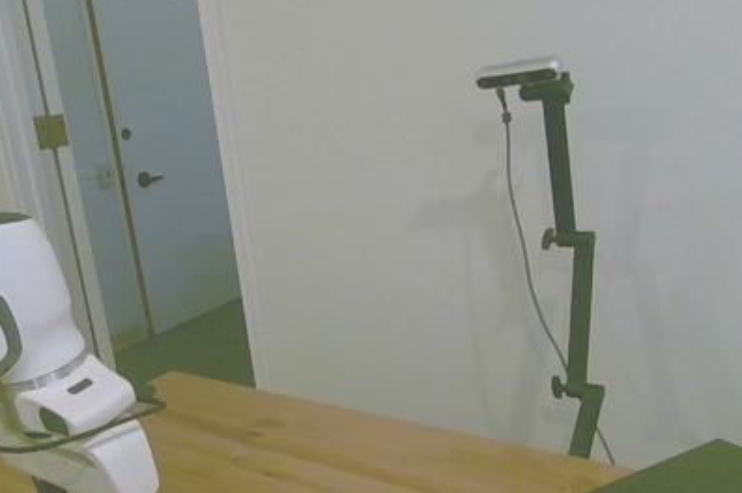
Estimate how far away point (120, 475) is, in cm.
58.9
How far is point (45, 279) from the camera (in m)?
0.588
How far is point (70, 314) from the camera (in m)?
0.617
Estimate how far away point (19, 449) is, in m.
0.687
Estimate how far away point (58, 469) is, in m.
0.652
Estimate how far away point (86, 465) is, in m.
0.616
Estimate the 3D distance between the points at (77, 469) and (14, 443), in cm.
9.8
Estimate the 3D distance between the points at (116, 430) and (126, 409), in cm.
1.9
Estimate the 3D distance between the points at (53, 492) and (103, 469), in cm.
14.7
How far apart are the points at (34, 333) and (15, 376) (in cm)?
3.9
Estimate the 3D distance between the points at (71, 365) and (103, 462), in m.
0.086
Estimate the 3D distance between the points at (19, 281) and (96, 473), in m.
0.172
